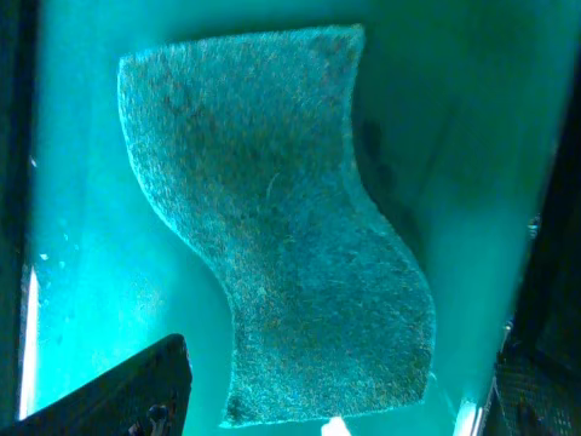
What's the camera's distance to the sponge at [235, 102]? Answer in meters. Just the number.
0.110
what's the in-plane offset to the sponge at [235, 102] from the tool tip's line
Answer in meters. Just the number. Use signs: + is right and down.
(-0.029, -0.053)
